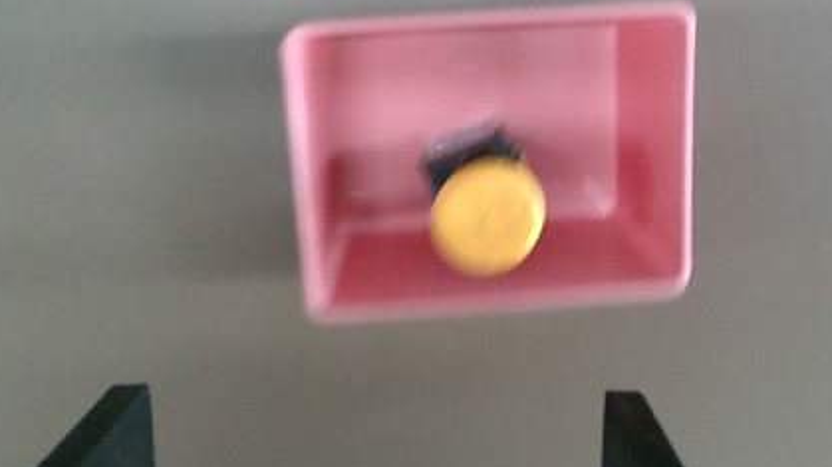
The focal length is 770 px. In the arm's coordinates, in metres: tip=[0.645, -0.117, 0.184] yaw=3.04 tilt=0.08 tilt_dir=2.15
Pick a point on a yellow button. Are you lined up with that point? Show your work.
Yellow button: pixel (489, 217)
Where the gripper would land: (387, 189)
Offset right in the picture ~ 0.035 m
Offset up in the picture ~ 0.010 m, ignoring height (the point only appears below the landing spot because of the viewpoint)
Picture right, in the arm's axes = (cos(yaw), sin(yaw)) = (cos(3.04), sin(3.04)) = (-0.995, 0.101)
Picture up, in the arm's axes = (-sin(yaw), cos(yaw)) = (-0.101, -0.995)
Move = offset right * picture right + offset up * picture up = 0.035 * (-0.995, 0.101) + 0.010 * (-0.101, -0.995) = (-0.036, -0.006) m
Target = tip + move = (0.645, -0.117) + (-0.036, -0.006) = (0.609, -0.123) m
Distance to move = sqrt((-0.036)**2 + (-0.006)**2) = 0.036 m
Lined up (within 0.02 m)? 0.036 >= 0.02, so no
